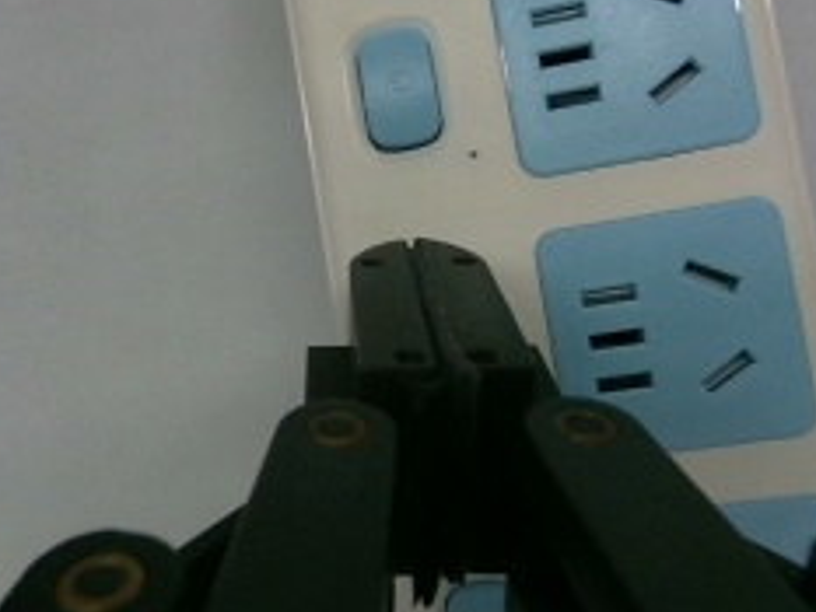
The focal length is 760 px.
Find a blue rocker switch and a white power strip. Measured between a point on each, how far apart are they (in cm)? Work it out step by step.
Blue rocker switch: at (397, 89), depth ≈ 11.5 cm
White power strip: at (586, 183), depth ≈ 11.1 cm
Gap across the image ≈ 3.1 cm
Depth gap = 11.5 − 11.1 = 0.4 cm
Straight-line distance = √(gap across the image² + depth gap²) = √(3.1² + 0.4²) = 3.1 cm
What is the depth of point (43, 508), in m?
0.156
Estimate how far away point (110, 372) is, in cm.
15.4
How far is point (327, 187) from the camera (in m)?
0.118
